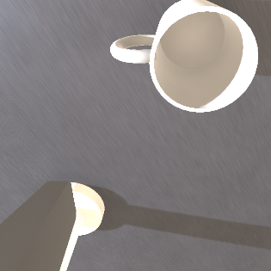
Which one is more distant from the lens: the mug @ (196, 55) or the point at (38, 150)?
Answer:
point at (38, 150)
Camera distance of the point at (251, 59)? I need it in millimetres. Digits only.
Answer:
171
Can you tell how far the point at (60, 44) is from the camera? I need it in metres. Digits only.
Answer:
0.290
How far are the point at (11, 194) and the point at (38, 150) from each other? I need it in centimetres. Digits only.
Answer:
10.2
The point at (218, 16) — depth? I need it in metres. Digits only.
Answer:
0.250
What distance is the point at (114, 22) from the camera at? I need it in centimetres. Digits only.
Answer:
27.0
